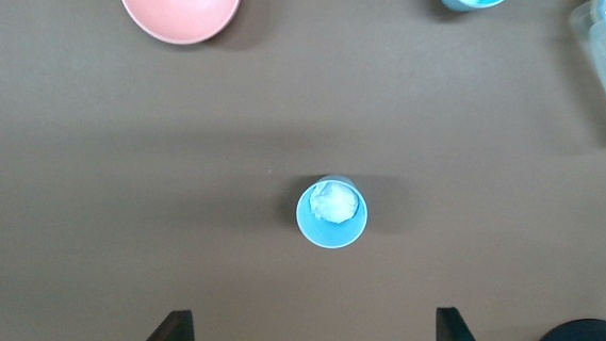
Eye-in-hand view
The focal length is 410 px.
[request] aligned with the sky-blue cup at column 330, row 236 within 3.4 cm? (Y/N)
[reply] N
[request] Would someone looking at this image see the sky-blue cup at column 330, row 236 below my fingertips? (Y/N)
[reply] N.
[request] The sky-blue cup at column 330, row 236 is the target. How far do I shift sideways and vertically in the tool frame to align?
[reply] It's 0.2 cm left and 6.7 cm down in the gripper's frame.
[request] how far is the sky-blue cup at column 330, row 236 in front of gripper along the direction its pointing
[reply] Around 33.2 cm to go.
